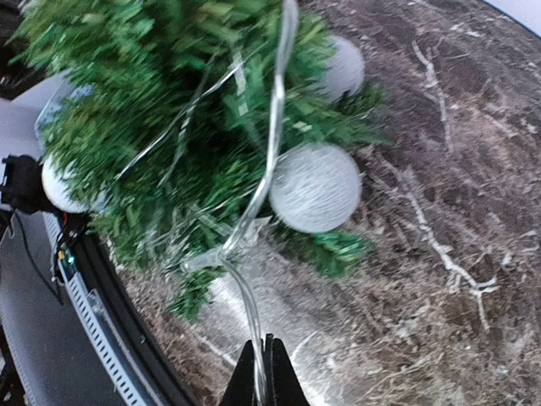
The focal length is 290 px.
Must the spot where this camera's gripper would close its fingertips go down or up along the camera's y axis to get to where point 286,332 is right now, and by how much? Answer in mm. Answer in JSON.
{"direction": "down", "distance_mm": 87}

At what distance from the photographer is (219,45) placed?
0.099 m

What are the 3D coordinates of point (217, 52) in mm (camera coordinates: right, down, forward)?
(-18, -59, 102)

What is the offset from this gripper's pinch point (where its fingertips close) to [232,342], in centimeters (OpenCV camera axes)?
(-3.5, 10.9, 21.5)

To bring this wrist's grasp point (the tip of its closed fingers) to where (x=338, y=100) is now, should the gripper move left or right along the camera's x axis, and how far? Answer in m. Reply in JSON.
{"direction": "right", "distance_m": 0.054}

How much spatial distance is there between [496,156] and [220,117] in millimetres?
308

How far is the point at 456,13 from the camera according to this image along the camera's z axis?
0.976ft

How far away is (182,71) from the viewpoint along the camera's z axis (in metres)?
0.106

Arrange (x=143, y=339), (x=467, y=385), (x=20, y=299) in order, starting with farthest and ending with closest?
(x=20, y=299) → (x=143, y=339) → (x=467, y=385)

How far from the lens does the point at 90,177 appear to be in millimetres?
119

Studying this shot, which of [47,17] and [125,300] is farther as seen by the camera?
[125,300]

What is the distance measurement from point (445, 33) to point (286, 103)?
36.4 cm

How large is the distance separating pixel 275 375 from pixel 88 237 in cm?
46.8

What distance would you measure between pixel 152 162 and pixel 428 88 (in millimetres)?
327

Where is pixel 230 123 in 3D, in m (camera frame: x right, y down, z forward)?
(-0.015, -0.037, 0.129)

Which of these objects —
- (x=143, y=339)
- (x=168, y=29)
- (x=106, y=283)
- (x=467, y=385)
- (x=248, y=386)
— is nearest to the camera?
(x=248, y=386)

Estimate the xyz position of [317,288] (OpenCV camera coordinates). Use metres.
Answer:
(0.058, 0.089, 0.292)

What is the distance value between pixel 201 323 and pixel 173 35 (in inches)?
12.51

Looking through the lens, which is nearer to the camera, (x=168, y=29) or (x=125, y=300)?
(x=168, y=29)

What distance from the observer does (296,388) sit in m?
0.063

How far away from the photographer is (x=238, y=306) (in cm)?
31.7

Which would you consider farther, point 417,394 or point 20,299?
point 20,299

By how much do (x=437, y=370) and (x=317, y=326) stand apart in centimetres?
14.1

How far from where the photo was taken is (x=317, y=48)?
0.106 m

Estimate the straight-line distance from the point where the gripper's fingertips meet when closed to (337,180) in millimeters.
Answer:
89

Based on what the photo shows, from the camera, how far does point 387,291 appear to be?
0.266 meters

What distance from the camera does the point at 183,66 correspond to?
0.342 feet
